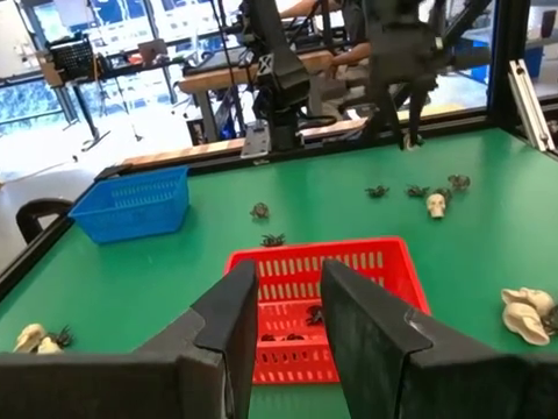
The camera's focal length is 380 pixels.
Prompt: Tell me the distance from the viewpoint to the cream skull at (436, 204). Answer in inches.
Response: Roughly 17.8 in.

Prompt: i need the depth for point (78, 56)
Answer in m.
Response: Roughly 3.124 m.

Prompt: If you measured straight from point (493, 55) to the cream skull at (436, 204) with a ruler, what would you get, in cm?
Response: Roughly 31.0 cm.

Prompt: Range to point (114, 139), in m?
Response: Roughly 3.638 m.

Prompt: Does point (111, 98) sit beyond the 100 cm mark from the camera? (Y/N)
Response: Y.

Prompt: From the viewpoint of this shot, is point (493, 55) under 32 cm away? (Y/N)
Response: N.

